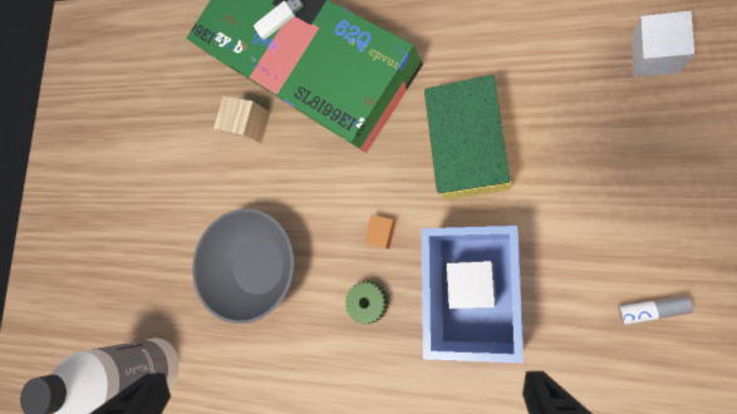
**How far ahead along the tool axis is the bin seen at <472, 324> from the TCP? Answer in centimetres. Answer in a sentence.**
The bin lies ahead of the gripper tips, along the gripper axis, by 24.0 cm.

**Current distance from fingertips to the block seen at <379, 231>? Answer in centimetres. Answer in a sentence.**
The block seen at <379, 231> is located 31.8 cm from the end effector's fingertips.

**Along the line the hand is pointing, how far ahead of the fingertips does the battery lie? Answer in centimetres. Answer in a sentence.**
Ignoring sideways offset, the battery is ahead of the fingertips along the approach axis by 20.7 cm.

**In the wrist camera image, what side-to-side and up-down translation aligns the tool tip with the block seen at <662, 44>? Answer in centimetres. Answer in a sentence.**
Before approaching the block seen at <662, 44>, the arm must first move 22.1 cm right and 4.3 cm up.

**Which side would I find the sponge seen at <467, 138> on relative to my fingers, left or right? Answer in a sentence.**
The sponge seen at <467, 138> lies to the gripper's right.

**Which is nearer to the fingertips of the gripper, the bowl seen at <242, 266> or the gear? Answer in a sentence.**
Between the bowl and the gear, my fingertips are closest to the gear.

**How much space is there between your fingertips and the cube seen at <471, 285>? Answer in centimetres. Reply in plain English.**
Distance from the fingertips to the cube seen at <471, 285>: 27.4 cm.

